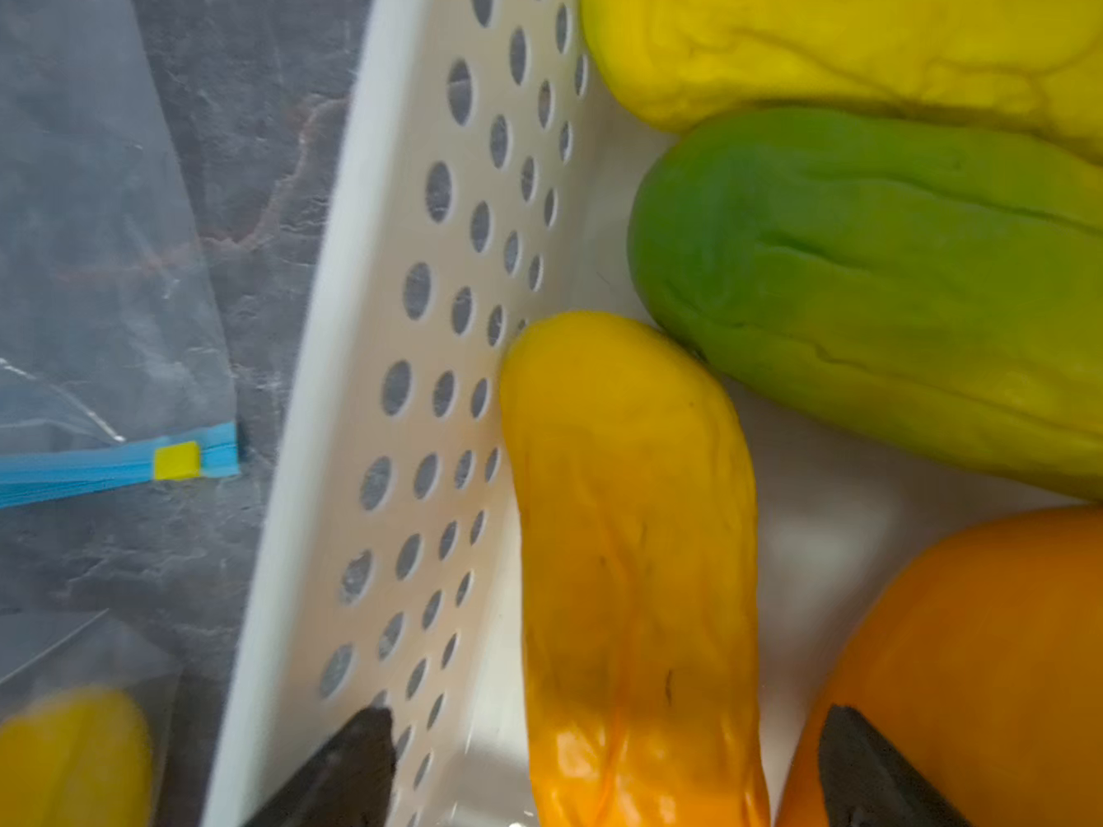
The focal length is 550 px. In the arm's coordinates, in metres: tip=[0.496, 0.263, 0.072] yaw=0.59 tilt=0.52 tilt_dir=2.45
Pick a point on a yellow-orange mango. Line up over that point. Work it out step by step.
Yellow-orange mango: pixel (631, 589)
Spot straight below the gripper: (604, 738)
Gap right in the picture ~ 0.004 m
Gap up in the picture ~ 0.025 m
Picture right, in the arm's axes = (cos(yaw), sin(yaw)) = (cos(0.59), sin(0.59)) = (0.831, 0.556)
Picture up, in the arm's axes = (-sin(yaw), cos(yaw)) = (-0.556, 0.831)
Move = gap right * picture right + gap up * picture up = 0.004 * (0.831, 0.556) + 0.025 * (-0.556, 0.831) = (-0.011, 0.023) m
New position = tip + move = (0.496, 0.263) + (-0.011, 0.023) = (0.485, 0.286) m
Distance to move = sqrt((-0.011)**2 + 0.023**2) = 0.025 m
Lined up already (within 0.02 m)? 0.025 >= 0.02, so no
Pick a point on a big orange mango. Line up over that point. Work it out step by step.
Big orange mango: pixel (1088, 721)
Spot straight below the gripper: (604, 738)
Gap right in the picture ~ 0.071 m
Gap up in the picture ~ 0.011 m
Picture right, in the arm's axes = (cos(yaw), sin(yaw)) = (cos(0.59), sin(0.59)) = (0.831, 0.556)
Picture up, in the arm's axes = (-sin(yaw), cos(yaw)) = (-0.556, 0.831)
Move = gap right * picture right + gap up * picture up = 0.071 * (0.831, 0.556) + 0.011 * (-0.556, 0.831) = (0.053, 0.049) m
New position = tip + move = (0.496, 0.263) + (0.053, 0.049) = (0.549, 0.312) m
Distance to move = sqrt(0.053**2 + 0.049**2) = 0.072 m
Lined up already (within 0.02 m)? 0.072 >= 0.02, so no
